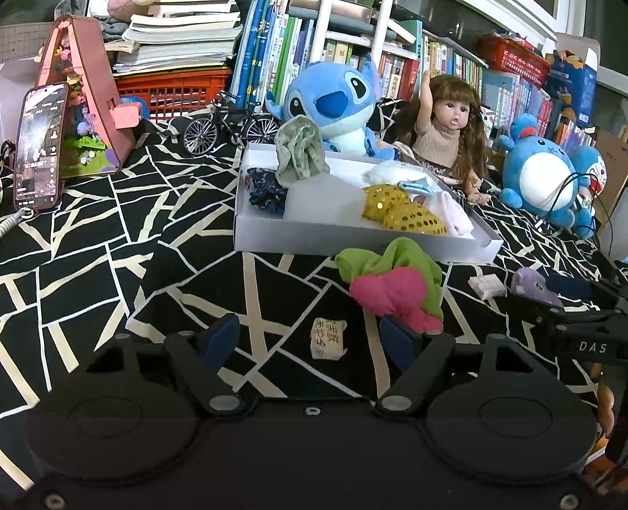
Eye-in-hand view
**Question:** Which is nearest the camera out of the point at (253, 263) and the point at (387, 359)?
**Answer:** The point at (387, 359) is in front.

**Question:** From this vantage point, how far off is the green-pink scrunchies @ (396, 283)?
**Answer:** Roughly 17.0 cm from the viewpoint.

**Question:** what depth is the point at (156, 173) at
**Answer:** Estimated at 35.5 cm.

